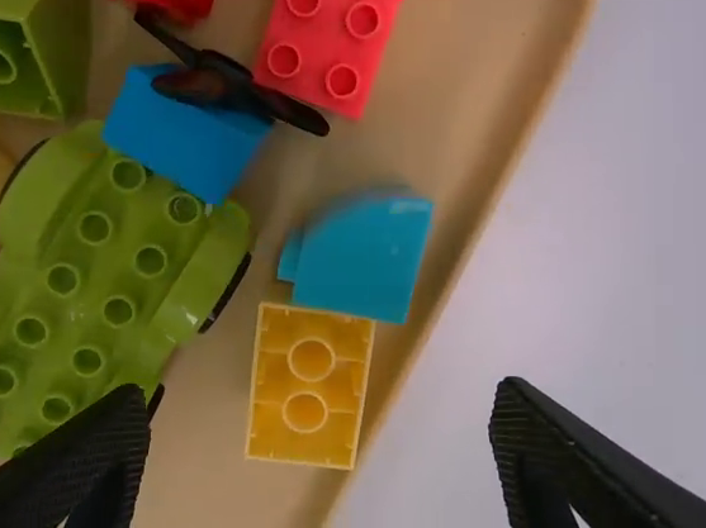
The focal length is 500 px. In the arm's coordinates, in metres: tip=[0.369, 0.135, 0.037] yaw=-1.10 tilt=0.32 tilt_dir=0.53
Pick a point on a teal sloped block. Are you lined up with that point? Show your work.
Teal sloped block: pixel (361, 257)
Going straight down, the gripper lands at: (323, 332)
Offset right in the picture: about 0.009 m
Offset up in the picture: about 0.024 m
Picture right, in the arm's axes = (cos(yaw), sin(yaw)) = (cos(-1.10), sin(-1.10)) = (0.454, -0.891)
Picture up, in the arm's axes = (-sin(yaw), cos(yaw)) = (0.891, 0.454)
Move = offset right * picture right + offset up * picture up = 0.009 * (0.454, -0.891) + 0.024 * (0.891, 0.454) = (0.025, 0.003) m
Target = tip + move = (0.369, 0.135) + (0.025, 0.003) = (0.394, 0.138) m
Length of the move = sqrt(0.025^2 + 0.003^2) = 0.025 m
Lined up (within 0.02 m)? 0.025 >= 0.02, so no
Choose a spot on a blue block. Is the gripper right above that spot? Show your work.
Blue block: pixel (185, 136)
Going straight down, the gripper lands at: (323, 332)
Offset right in the picture: about -0.033 m
Offset up in the picture: about 0.053 m
Picture right, in the arm's axes = (cos(yaw), sin(yaw)) = (cos(-1.10), sin(-1.10)) = (0.454, -0.891)
Picture up, in the arm's axes = (-sin(yaw), cos(yaw)) = (0.891, 0.454)
Move = offset right * picture right + offset up * picture up = -0.033 * (0.454, -0.891) + 0.053 * (0.891, 0.454) = (0.032, 0.053) m
Target = tip + move = (0.369, 0.135) + (0.032, 0.053) = (0.401, 0.188) m
Length of the move = sqrt(0.032^2 + 0.053^2) = 0.062 m
Lined up (within 0.02 m)? 0.062 >= 0.02, so no
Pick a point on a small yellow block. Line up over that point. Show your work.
Small yellow block: pixel (309, 386)
Going straight down, the gripper lands at: (323, 332)
Offset right in the picture: about -0.004 m
Offset up in the picture: about -0.017 m
Picture right, in the arm's axes = (cos(yaw), sin(yaw)) = (cos(-1.10), sin(-1.10)) = (0.454, -0.891)
Picture up, in the arm's axes = (-sin(yaw), cos(yaw)) = (0.891, 0.454)
Move = offset right * picture right + offset up * picture up = -0.004 * (0.454, -0.891) + (-0.017) * (0.891, 0.454) = (-0.017, -0.004) m
Target = tip + move = (0.369, 0.135) + (-0.017, -0.004) = (0.352, 0.131) m
Length of the move = sqrt((-0.017)^2 + (-0.004)^2) = 0.017 m
Lined up already (within 0.02 m)? 0.017 < 0.02, so yes
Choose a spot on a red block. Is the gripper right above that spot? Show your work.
Red block: pixel (341, 9)
Going straight down, the gripper lands at: (323, 332)
Offset right in the picture: about 0.004 m
Offset up in the picture: about 0.087 m
Picture right, in the arm's axes = (cos(yaw), sin(yaw)) = (cos(-1.10), sin(-1.10)) = (0.454, -0.891)
Picture up, in the arm's axes = (-sin(yaw), cos(yaw)) = (0.891, 0.454)
Move = offset right * picture right + offset up * picture up = 0.004 * (0.454, -0.891) + 0.087 * (0.891, 0.454) = (0.079, 0.036) m
Target = tip + move = (0.369, 0.135) + (0.079, 0.036) = (0.448, 0.171) m
Length of the move = sqrt(0.079^2 + 0.036^2) = 0.087 m
Lined up (within 0.02 m)? 0.087 >= 0.02, so no
